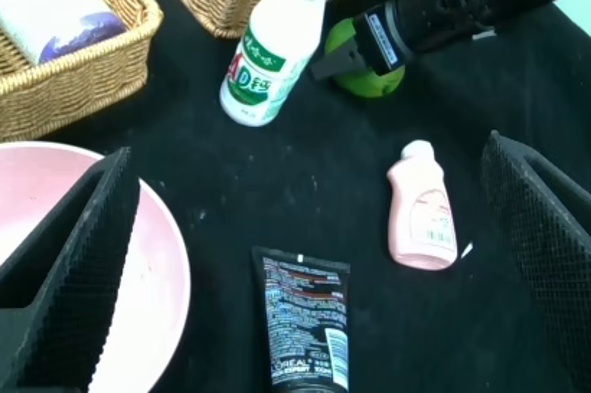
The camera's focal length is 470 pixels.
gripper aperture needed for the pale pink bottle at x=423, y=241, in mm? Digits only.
46
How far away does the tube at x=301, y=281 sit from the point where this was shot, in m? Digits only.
0.318
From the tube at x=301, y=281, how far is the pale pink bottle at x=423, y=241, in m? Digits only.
0.103
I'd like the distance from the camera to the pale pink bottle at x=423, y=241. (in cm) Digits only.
35.4
